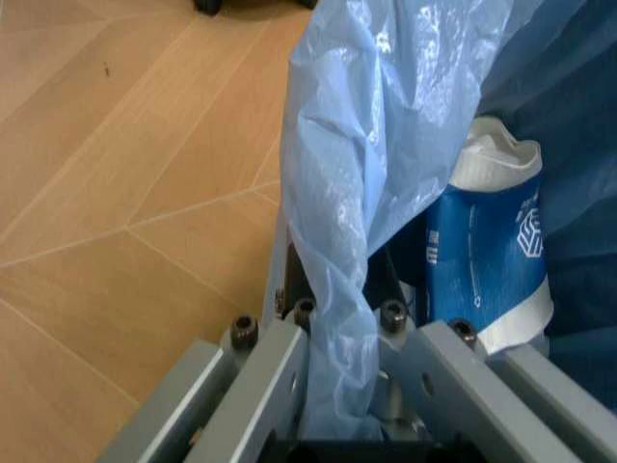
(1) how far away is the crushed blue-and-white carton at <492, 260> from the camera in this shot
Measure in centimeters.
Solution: It's roughly 18.4 centimeters from the lens.
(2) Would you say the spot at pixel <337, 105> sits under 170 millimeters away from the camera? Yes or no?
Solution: yes
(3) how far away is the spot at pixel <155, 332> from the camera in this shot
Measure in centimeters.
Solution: Its depth is about 43.0 centimeters.
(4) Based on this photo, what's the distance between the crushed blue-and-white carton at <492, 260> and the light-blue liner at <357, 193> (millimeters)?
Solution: Approximately 134 millimeters.
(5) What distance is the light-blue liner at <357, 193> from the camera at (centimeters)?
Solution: Around 9.2 centimeters.
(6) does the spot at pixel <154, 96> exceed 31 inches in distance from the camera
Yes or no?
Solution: no
